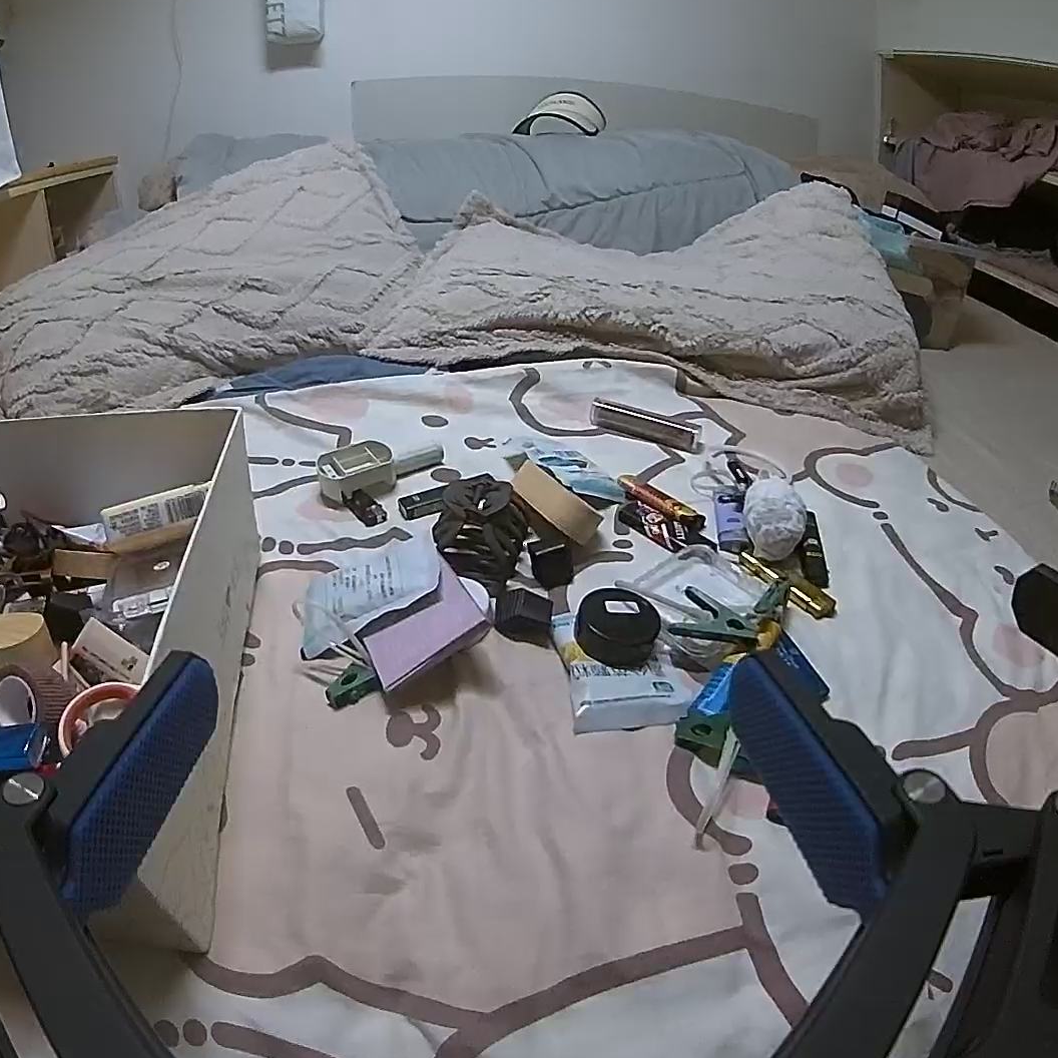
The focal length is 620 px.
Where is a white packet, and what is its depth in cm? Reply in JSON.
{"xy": [376, 582], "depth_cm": 35.8}
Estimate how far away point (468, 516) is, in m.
0.390
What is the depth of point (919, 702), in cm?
26.7
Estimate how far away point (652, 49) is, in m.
1.098
